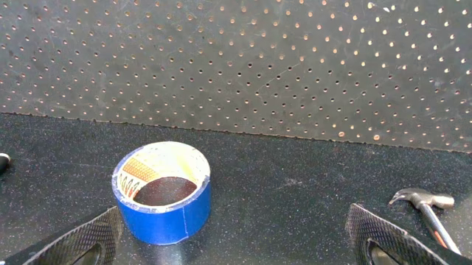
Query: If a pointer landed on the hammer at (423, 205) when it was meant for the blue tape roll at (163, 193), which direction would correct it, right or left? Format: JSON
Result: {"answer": "left"}
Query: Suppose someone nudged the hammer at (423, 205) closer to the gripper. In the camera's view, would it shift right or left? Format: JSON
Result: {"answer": "left"}
